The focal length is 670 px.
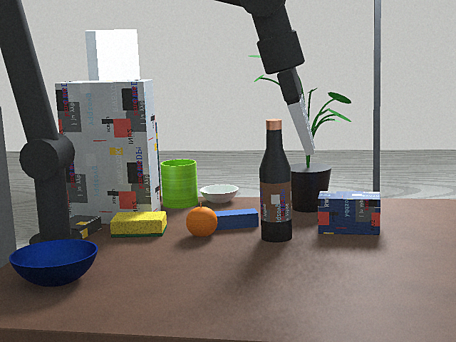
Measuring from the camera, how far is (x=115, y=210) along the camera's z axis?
1424mm

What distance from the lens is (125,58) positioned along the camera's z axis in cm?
359.2

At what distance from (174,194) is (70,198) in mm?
235

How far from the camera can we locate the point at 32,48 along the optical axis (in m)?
1.172

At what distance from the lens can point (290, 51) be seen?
3.552ft

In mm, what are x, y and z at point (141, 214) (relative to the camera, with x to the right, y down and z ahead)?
(-179, 89, 1374)

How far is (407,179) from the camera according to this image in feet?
15.350

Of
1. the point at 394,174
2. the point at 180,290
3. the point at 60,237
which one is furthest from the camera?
the point at 394,174

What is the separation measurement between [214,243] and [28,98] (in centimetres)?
43.4

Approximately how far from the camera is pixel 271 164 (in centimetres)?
124.1

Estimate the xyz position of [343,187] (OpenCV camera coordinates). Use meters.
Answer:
(0.778, 0.113, 4.506)

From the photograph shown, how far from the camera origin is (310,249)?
1219 mm

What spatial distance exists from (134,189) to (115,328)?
515mm

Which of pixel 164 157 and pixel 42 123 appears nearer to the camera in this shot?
pixel 42 123

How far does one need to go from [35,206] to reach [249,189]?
141.9 cm

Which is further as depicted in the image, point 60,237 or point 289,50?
point 60,237

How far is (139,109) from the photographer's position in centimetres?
136.4
